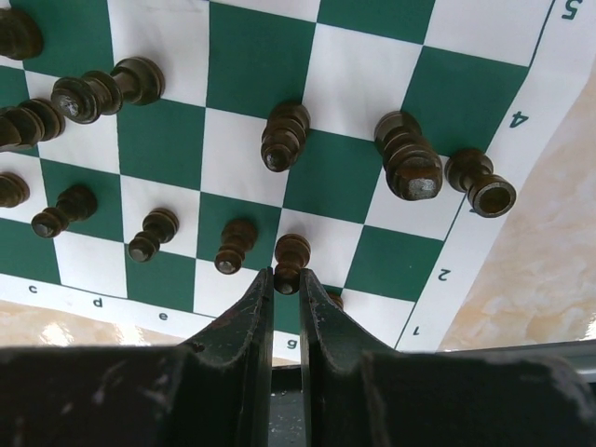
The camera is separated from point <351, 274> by 7.0 inches.
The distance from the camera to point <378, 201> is 6.2 inches.
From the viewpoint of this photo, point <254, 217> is 6.6 inches away.
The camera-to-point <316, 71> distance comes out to 5.3 inches.
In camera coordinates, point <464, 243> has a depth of 6.4 inches.
